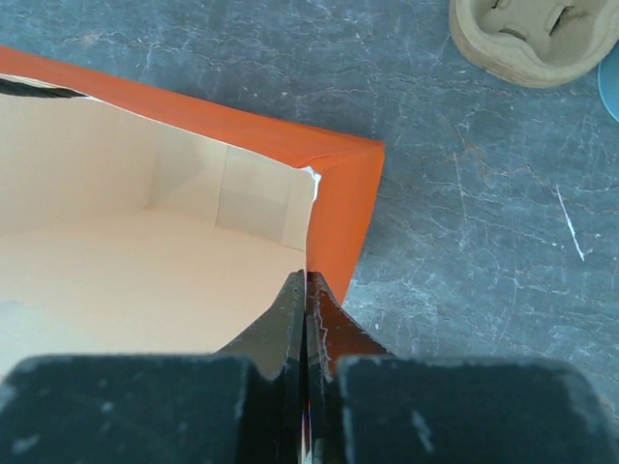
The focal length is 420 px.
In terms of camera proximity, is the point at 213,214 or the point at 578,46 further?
the point at 213,214

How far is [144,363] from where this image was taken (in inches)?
1.30

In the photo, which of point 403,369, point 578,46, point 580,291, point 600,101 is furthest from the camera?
point 580,291

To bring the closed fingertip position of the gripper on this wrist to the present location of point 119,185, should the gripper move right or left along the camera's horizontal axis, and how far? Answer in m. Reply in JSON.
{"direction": "left", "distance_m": 0.140}

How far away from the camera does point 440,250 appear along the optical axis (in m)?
0.38

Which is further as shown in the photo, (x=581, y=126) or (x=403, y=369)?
(x=581, y=126)

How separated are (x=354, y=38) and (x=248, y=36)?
0.308 feet

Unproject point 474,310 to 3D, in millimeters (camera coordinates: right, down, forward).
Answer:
(150, 72, 379)

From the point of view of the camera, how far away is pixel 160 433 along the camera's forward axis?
3.0cm

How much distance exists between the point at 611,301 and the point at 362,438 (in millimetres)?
422

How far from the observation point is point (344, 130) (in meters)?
0.37

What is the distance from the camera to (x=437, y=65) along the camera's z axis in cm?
34.9

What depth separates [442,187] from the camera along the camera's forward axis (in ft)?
1.20

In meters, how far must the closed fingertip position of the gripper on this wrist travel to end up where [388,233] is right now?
0.24

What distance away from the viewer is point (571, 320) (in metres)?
0.37

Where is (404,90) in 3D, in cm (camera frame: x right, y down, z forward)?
(8.2, -12.1, 35.7)

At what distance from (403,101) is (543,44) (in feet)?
0.36

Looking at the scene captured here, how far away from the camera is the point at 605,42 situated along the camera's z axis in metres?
0.27

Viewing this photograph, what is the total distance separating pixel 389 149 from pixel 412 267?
108 mm

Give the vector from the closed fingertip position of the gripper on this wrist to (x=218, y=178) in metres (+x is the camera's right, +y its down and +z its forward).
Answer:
(-0.081, -0.066, 0.228)

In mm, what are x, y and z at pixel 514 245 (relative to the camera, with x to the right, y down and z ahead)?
(179, 11, 364)

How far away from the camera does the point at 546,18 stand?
30.4cm

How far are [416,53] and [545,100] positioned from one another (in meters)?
0.11

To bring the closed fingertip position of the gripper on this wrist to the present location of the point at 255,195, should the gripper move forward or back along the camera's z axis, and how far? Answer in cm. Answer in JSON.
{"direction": "forward", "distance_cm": 22.8}

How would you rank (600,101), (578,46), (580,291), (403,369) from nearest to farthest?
1. (403,369)
2. (578,46)
3. (600,101)
4. (580,291)

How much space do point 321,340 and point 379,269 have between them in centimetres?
30.6
